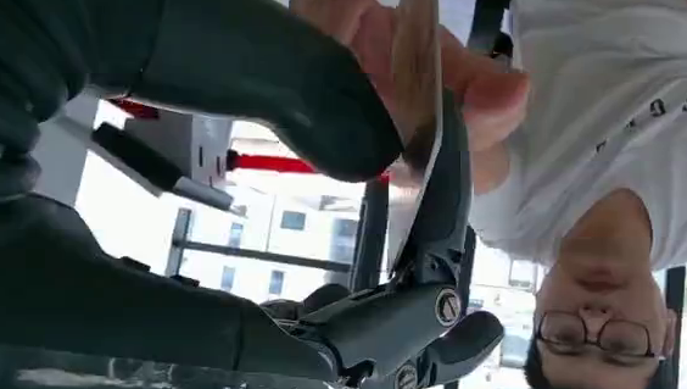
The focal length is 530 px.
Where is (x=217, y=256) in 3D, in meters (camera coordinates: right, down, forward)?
(-0.932, 0.468, 4.109)

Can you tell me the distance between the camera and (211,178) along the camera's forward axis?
4.326ft

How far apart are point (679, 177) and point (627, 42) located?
205 millimetres

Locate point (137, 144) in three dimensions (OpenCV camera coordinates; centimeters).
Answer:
(-43.8, -10.8, 119.2)

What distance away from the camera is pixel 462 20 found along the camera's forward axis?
7.616ft

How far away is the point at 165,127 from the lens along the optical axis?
1224 mm

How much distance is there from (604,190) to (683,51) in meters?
0.234

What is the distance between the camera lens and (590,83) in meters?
0.706

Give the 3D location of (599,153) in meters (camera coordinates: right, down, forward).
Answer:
(0.347, -0.056, 0.676)

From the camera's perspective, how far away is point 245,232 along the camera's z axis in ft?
13.389

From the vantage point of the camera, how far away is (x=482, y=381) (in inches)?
135.35

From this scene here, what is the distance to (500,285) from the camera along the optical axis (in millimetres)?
3589

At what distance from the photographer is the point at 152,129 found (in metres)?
1.225

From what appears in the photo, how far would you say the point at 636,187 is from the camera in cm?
65.4
